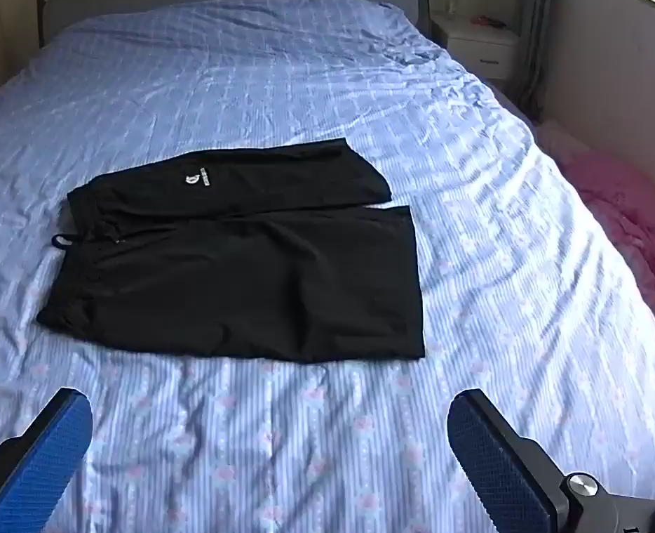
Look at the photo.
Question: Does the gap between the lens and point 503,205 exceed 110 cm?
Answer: no

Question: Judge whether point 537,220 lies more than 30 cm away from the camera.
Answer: yes

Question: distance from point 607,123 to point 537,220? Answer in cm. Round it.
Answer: 129 cm

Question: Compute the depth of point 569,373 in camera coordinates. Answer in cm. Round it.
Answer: 51 cm

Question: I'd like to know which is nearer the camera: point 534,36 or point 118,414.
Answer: point 118,414

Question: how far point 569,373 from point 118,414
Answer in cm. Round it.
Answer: 58 cm

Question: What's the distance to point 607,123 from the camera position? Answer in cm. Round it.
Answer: 153 cm

